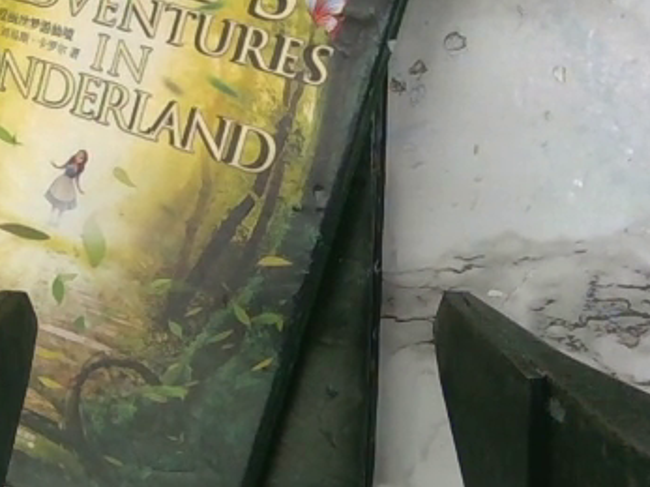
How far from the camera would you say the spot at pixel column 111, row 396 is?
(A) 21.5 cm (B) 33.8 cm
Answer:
A
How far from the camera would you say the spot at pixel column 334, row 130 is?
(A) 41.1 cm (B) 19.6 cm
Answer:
B
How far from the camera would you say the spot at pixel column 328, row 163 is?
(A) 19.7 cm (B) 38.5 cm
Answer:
A
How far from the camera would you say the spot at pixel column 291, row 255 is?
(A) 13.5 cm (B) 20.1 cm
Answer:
B
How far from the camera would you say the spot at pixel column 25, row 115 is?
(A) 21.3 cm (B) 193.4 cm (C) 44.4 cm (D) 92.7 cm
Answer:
A
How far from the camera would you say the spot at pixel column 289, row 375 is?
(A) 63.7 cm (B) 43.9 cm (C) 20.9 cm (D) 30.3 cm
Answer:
C
